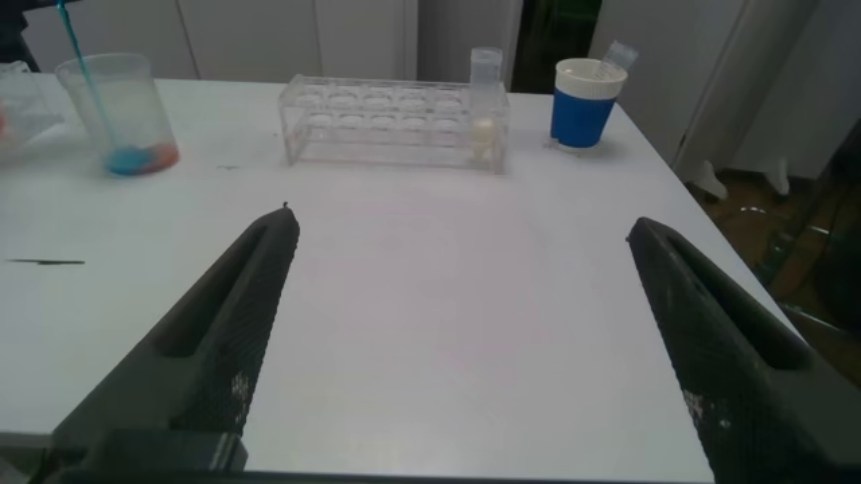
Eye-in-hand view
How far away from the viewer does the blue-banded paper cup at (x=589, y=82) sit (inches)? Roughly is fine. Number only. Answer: 18
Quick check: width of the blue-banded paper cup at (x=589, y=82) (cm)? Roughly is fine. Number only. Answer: 6
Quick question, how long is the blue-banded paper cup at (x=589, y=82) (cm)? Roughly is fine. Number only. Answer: 10
